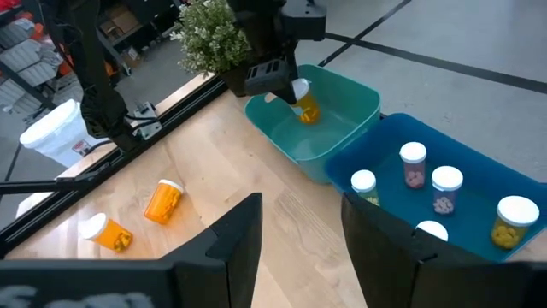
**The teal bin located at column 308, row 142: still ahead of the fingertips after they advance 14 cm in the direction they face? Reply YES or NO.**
YES

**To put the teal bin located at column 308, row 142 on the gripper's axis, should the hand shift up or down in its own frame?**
For pointing at the teal bin located at column 308, row 142, the required vertical shift in the gripper's frame is down.

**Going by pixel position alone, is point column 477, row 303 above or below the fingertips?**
Point column 477, row 303 appears below the fingertips in the image.

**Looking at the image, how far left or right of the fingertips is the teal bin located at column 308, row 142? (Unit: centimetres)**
Probably 4.7 cm to the right.

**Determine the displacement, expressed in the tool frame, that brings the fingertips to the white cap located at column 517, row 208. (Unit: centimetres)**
It's 19.3 cm to the right, 6.6 cm down and 10.3 cm forward.

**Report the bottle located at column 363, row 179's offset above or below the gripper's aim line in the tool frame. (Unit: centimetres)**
The up/down move of the end effector in its own frame that lines it up with the bottle located at column 363, row 179 is 7.6 cm down.

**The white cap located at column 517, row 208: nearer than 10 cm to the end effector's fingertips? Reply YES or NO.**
NO

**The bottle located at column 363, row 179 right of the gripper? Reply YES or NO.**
YES

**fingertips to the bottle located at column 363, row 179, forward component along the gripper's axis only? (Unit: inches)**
7.1 in more.

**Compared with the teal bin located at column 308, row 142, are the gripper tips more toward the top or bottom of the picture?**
The gripper tips are nearer the bottom of the picture than the teal bin located at column 308, row 142.

